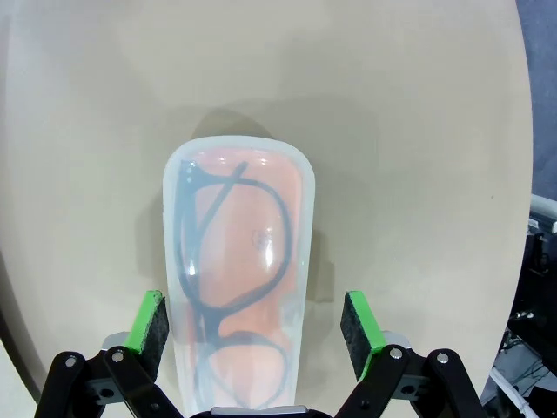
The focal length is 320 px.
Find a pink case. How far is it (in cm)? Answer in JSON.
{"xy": [235, 279], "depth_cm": 13.8}
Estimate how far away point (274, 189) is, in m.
0.134
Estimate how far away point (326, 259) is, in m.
0.157
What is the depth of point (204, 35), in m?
0.128
